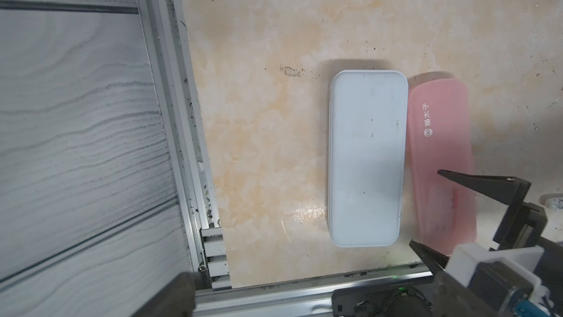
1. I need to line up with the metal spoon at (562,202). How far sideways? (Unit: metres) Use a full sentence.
The lateral move that lines the hand up with the metal spoon at (562,202) is 0.356 metres right.
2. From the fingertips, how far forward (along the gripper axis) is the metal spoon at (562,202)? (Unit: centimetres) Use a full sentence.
Looking down the gripper's axis, the fingertips are behind the metal spoon at (562,202) by 19.9 centimetres.
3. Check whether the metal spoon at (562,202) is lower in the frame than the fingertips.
No.
